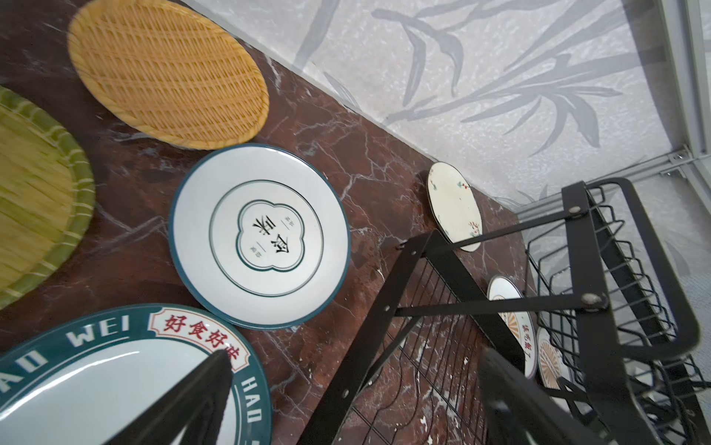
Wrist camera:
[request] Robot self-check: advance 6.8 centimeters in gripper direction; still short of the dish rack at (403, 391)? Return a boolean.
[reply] true
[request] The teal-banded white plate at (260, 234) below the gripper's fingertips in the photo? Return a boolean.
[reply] False.
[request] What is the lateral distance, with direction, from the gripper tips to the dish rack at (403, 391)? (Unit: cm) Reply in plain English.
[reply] The left/right gap between the gripper fingers and the dish rack at (403, 391) measures 6.9 centimeters to the right.
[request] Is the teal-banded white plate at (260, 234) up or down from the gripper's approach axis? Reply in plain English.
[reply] To aim directly at the teal-banded white plate at (260, 234), the end effector must shift, in its own frame, down.
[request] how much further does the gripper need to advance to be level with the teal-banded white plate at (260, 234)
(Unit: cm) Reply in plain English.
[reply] In the gripper's forward direction, the gap from the tips to the teal-banded white plate at (260, 234) measures 18.7 centimeters.
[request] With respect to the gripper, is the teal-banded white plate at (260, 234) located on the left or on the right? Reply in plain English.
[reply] With the gripper as reference, the teal-banded white plate at (260, 234) sits to the left.
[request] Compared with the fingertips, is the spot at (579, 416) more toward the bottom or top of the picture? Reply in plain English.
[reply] The spot at (579, 416) is closer to the bottom edge than the fingertips.
